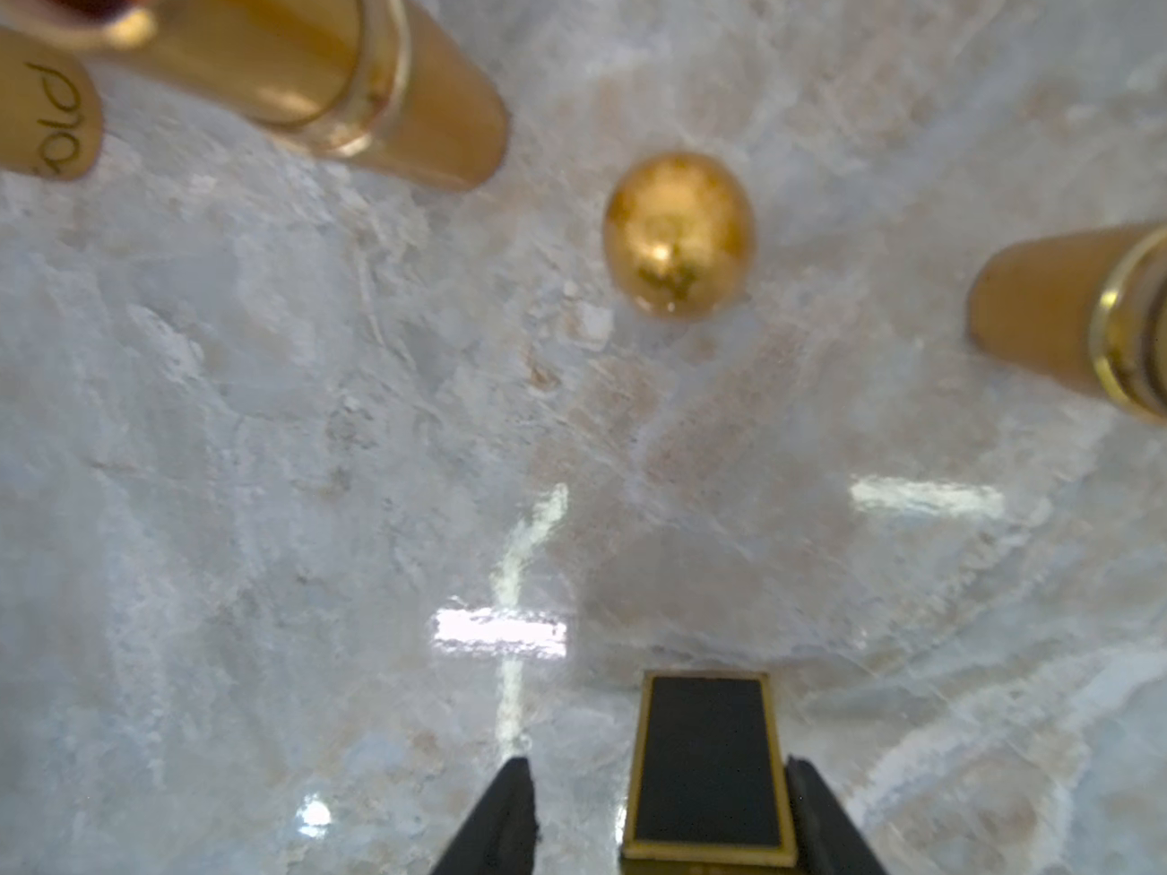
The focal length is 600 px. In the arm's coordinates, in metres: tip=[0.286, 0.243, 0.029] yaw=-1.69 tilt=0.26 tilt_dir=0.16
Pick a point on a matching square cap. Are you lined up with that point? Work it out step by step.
Matching square cap: at (708, 766)
Spot straight below the gripper: (670, 789)
Offset right in the image ≈ 0.006 m
Offset up in the image ≈ 0.009 m
Image right, in the arm's axes = (cos(yaw), sin(yaw)) = (cos(-1.69), sin(-1.69)) = (-0.119, -0.993)
Image up, in the arm's axes = (-sin(yaw), cos(yaw)) = (0.993, -0.119)
Move = offset right × image right + offset up × image up = 0.006 × (-0.119, -0.993) + 0.009 × (0.993, -0.119) = (0.008, -0.007) m
Target = tip + move = (0.286, 0.243) + (0.008, -0.007) = (0.294, 0.236) m
Distance to move = √(0.008² + (-0.007)²) = 0.011 m
Lined up (within 0.02 m)? 0.011 < 0.02, so yes
